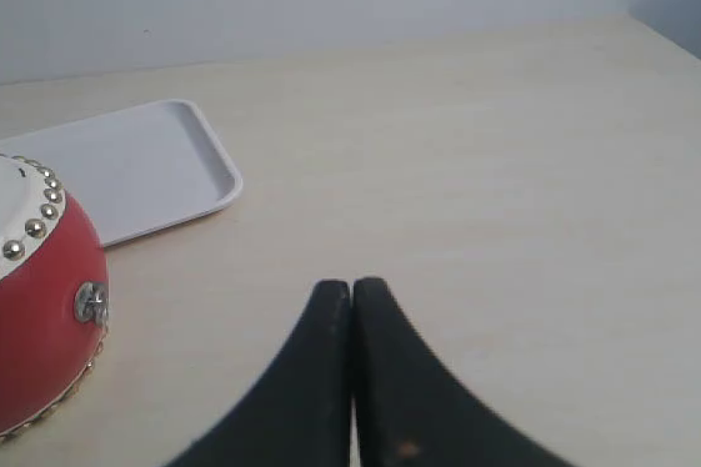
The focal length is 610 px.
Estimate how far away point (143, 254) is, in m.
0.418
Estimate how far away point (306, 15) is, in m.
0.661
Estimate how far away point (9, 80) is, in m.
0.666
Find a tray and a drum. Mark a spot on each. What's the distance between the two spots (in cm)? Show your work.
Tray: pixel (133, 172), depth ≈ 49.8 cm
Drum: pixel (13, 305), depth ≈ 27.0 cm
Gap in the image plane ≈ 5.7 cm
Depth gap = 49.8 − 27.0 = 22.8 cm
Total distance = √(gap in the image plane² + depth gap²) = √(5.7² + 22.8²) = 23.5 cm
